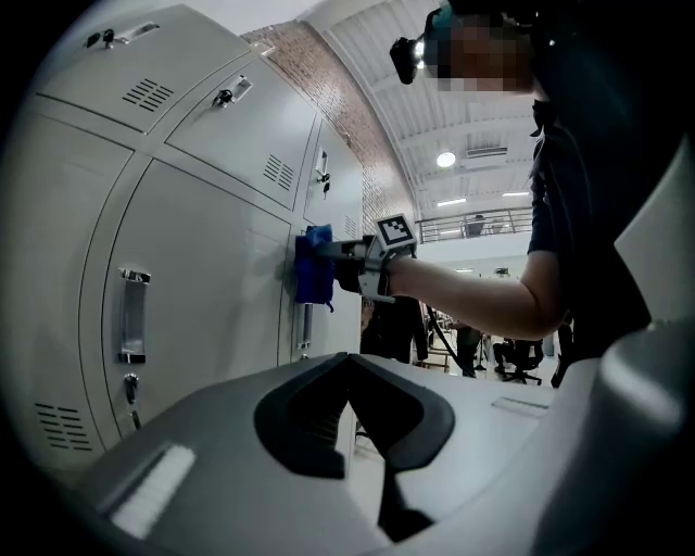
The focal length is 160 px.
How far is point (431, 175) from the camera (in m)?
4.126
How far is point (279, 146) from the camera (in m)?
0.289
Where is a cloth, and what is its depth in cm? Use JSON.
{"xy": [311, 267], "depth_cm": 31.0}
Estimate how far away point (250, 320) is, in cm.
23.2
